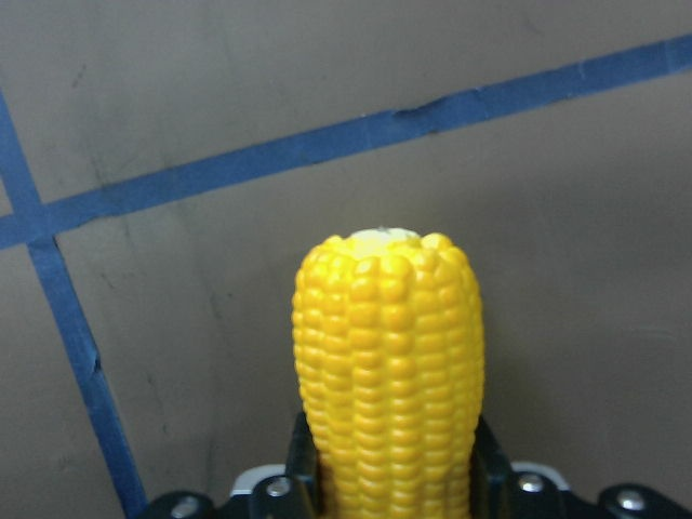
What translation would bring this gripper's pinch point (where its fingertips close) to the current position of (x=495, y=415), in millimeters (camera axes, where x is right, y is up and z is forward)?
(36, 6, 6)

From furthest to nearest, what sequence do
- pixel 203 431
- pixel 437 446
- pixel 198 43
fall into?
1. pixel 203 431
2. pixel 198 43
3. pixel 437 446

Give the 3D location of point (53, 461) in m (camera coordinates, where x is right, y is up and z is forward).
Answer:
(-0.105, -0.072, 0.176)

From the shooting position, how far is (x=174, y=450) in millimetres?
173

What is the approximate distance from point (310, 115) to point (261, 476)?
0.103 metres

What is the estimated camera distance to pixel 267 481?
0.378 feet

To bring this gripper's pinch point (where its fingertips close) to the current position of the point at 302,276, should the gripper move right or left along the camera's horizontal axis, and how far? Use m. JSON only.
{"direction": "left", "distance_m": 0.024}

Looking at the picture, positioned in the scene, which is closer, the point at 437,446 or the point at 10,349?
the point at 437,446

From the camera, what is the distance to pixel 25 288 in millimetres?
166

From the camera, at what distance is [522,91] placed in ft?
0.490

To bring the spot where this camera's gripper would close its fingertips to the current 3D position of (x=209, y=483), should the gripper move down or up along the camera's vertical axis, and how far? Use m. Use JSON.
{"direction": "down", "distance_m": 0.020}

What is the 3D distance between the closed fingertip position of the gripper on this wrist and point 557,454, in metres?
0.059

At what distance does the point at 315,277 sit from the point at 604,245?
0.095 meters

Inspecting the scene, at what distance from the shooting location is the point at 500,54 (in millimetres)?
148

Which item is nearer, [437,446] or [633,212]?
[437,446]

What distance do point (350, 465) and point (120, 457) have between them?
96mm

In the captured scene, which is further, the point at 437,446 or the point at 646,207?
the point at 646,207

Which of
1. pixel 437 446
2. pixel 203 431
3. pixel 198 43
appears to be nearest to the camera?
pixel 437 446

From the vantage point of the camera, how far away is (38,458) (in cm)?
17.6

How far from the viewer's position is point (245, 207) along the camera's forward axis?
0.158 metres

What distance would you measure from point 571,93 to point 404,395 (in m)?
0.102

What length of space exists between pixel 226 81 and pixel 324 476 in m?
0.115

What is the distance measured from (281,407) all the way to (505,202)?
0.325 ft

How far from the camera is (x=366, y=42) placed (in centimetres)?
14.9

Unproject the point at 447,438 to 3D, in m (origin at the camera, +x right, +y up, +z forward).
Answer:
(0.024, -0.044, 0.122)

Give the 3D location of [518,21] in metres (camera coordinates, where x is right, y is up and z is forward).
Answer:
(0.049, 0.070, 0.146)

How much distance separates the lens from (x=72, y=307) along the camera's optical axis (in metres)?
0.166
